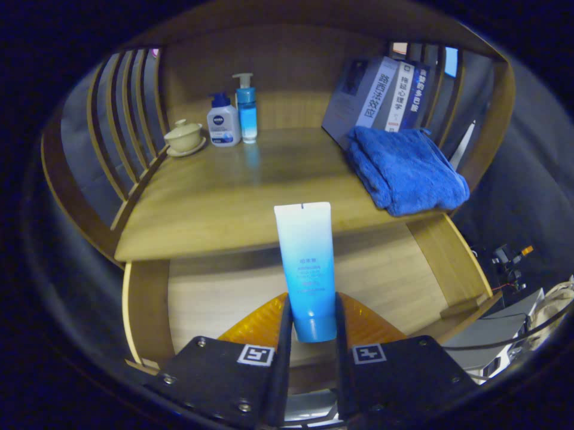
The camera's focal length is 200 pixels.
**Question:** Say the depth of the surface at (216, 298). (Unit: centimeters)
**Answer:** 27.5 centimeters

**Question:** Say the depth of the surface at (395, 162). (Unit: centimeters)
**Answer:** 23.4 centimeters

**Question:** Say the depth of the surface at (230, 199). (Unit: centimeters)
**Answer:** 27.5 centimeters

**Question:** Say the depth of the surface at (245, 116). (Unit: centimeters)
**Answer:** 36.4 centimeters

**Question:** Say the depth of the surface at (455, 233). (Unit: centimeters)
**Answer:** 23.9 centimeters

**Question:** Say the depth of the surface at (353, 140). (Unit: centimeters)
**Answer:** 30.7 centimeters

